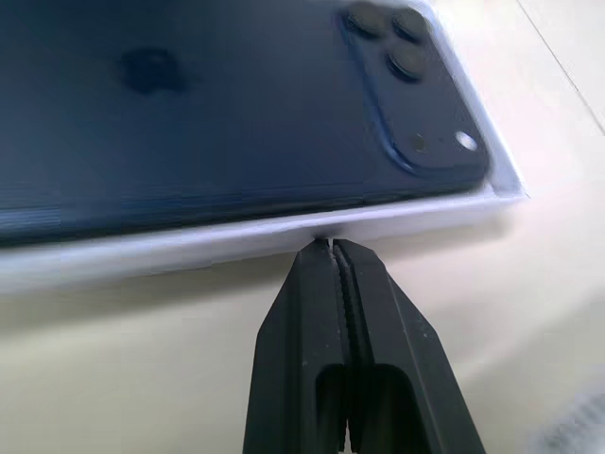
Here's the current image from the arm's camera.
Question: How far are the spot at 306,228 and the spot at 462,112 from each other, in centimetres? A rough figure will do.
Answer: ~7 centimetres

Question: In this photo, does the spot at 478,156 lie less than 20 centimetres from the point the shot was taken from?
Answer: yes

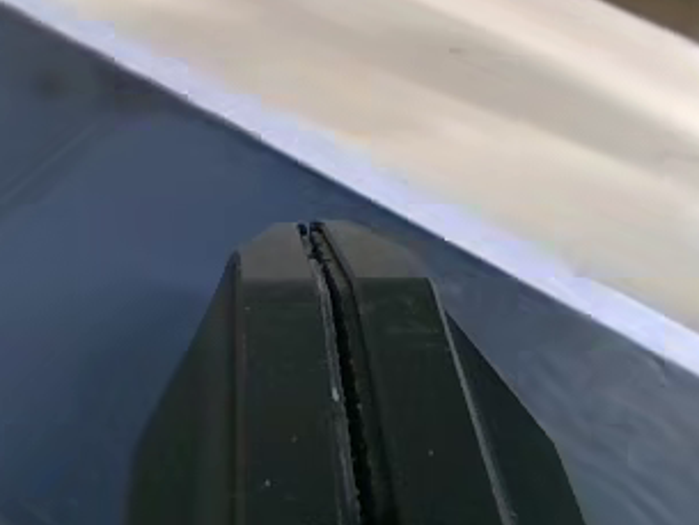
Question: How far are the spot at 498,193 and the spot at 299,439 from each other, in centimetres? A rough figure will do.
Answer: ~27 centimetres

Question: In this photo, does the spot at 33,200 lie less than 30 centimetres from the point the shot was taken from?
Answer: yes

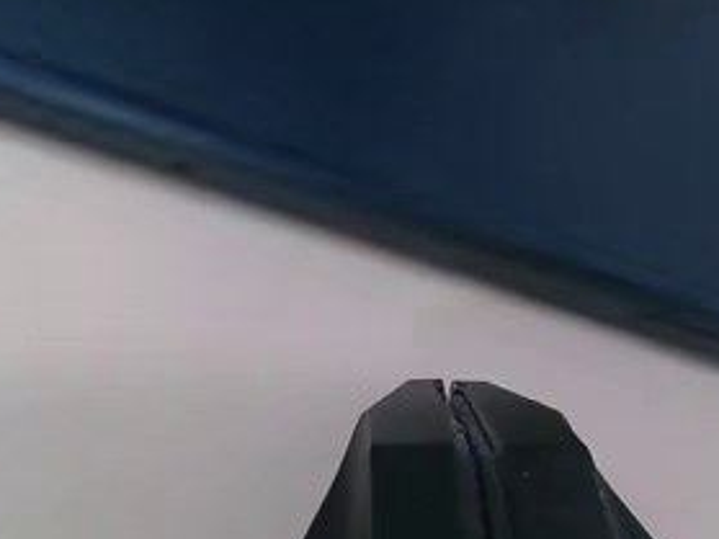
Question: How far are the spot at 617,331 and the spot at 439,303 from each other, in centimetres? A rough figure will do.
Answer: ~3 centimetres

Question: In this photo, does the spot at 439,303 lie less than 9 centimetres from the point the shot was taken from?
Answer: no

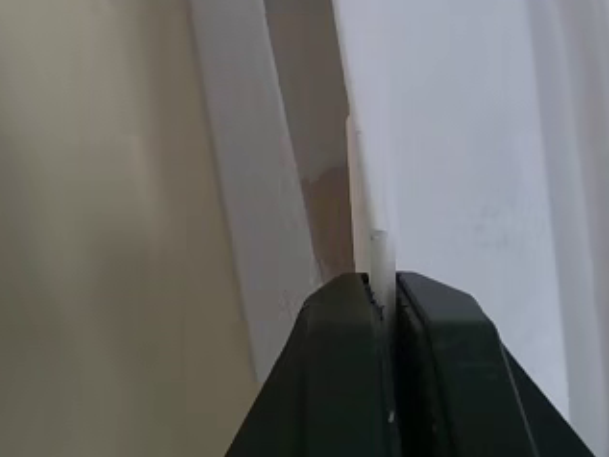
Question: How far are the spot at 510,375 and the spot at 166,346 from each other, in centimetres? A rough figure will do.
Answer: ~9 centimetres

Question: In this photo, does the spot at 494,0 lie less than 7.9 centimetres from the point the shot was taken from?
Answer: no

